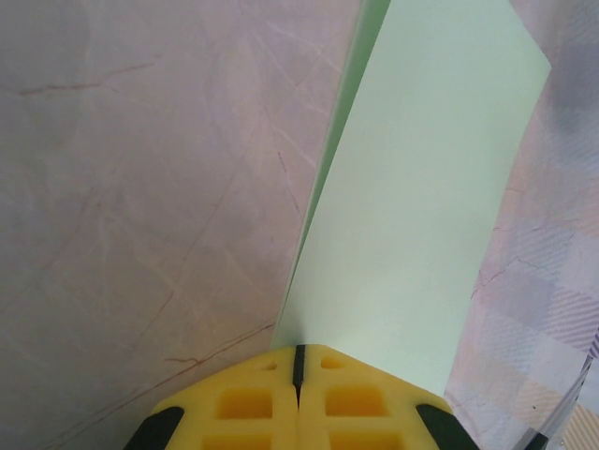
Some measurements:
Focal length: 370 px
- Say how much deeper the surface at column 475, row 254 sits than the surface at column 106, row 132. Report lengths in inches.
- 3.7 inches
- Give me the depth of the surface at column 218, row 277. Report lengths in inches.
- 2.8 inches
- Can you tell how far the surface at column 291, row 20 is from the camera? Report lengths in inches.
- 2.5 inches
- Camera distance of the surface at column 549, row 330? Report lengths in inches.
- 11.2 inches
